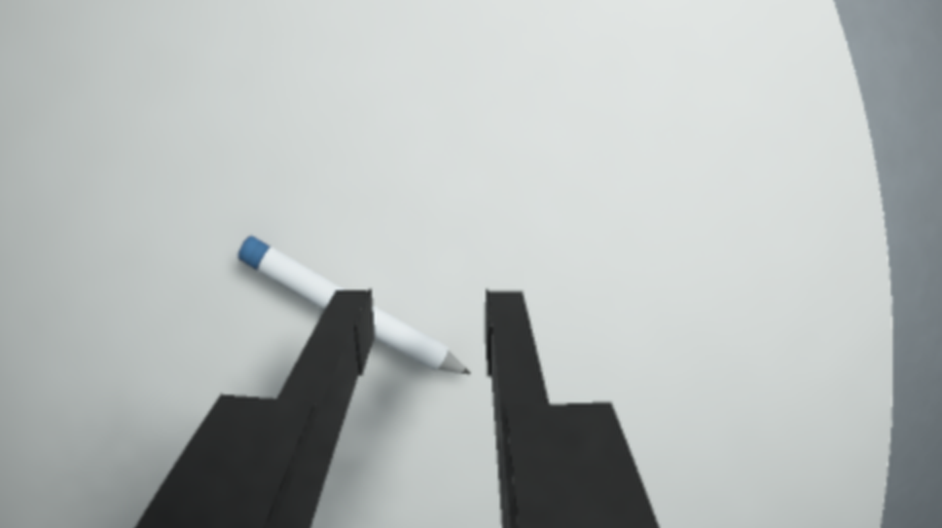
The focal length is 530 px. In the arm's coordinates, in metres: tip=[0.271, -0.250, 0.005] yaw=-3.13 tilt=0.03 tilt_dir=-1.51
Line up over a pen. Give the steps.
Pen: pixel (321, 292)
Going straight down, the gripper lands at: (437, 256)
Gap right in the picture ≈ -0.041 m
Gap up in the picture ≈ -0.010 m
Picture right, in the arm's axes = (cos(yaw), sin(yaw)) = (cos(-3.13), sin(-3.13)) = (-1.000, -0.012)
Picture up, in the arm's axes = (-sin(yaw), cos(yaw)) = (0.012, -1.000)
Move = gap right * picture right + gap up * picture up = -0.041 * (-1.000, -0.012) + (-0.010) * (0.012, -1.000) = (0.041, 0.010) m
Target = tip + move = (0.271, -0.250) + (0.041, 0.010) = (0.312, -0.240) m
Length of the move = sqrt(0.041^2 + 0.010^2) = 0.042 m
Lined up before the move (within 0.02 m)? 0.042 >= 0.02, so no
